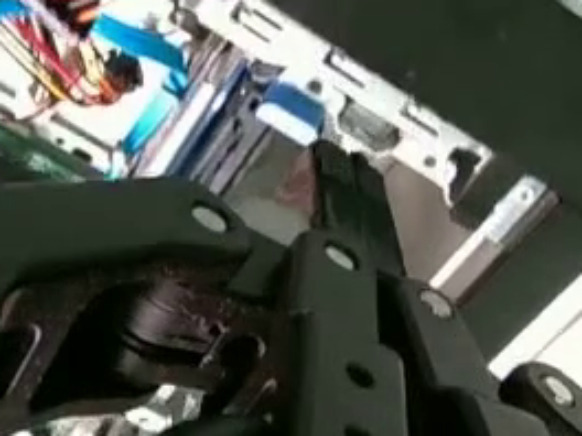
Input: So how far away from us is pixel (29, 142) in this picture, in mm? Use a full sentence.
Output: In this image, the depth of pixel (29, 142) is roughly 394 mm.
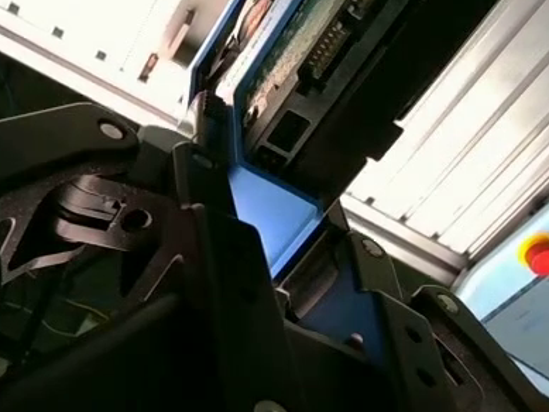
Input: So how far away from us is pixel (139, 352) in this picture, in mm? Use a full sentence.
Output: In this image, the depth of pixel (139, 352) is roughly 74 mm.
